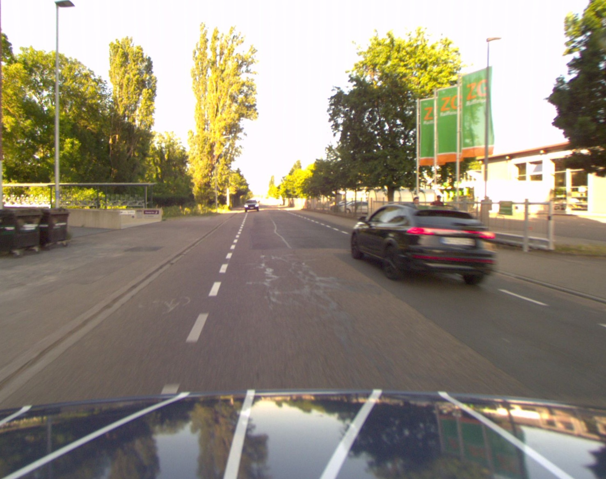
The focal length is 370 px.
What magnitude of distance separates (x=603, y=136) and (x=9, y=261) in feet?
57.4

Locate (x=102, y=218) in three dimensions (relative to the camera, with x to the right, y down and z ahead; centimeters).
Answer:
(-1150, -117, 1983)

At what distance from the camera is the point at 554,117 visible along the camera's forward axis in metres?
15.2

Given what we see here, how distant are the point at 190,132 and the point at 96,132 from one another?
17.4 meters

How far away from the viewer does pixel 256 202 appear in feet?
171

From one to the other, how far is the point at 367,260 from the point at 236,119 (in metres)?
49.3

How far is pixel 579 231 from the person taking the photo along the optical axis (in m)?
20.7

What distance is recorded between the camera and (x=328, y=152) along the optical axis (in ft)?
133

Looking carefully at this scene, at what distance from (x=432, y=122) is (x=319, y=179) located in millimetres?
20712

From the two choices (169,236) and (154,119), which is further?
(154,119)

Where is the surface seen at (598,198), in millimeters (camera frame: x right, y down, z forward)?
(24430, -3641, 35253)

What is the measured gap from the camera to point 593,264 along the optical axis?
417 inches

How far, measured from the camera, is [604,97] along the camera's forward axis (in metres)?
11.9

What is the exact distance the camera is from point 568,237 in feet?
60.9

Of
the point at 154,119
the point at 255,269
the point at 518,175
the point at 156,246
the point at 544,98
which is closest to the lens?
the point at 255,269

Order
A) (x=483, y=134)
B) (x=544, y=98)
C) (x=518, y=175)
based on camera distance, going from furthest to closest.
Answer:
(x=518, y=175), (x=483, y=134), (x=544, y=98)

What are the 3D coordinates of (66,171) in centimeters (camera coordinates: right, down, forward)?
(-2755, -772, 3930)

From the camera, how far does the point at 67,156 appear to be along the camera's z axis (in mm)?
45046

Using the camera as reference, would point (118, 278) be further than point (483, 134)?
No

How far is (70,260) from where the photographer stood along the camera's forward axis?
31.8 ft

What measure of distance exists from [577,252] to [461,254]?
860 cm

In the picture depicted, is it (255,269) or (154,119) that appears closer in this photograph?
(255,269)

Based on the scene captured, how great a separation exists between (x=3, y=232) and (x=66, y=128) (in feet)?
154
